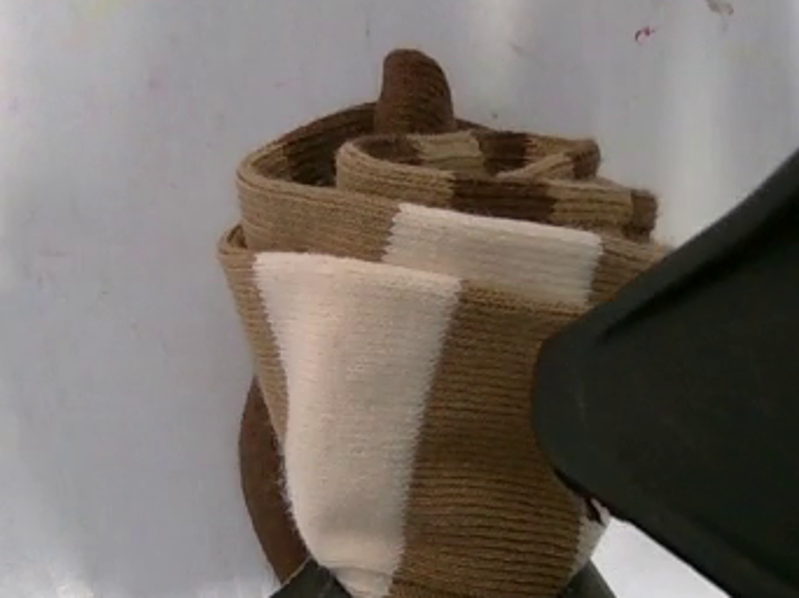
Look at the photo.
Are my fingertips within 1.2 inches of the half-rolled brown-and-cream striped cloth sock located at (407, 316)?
nope

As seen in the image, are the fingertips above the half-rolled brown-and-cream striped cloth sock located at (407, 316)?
nope

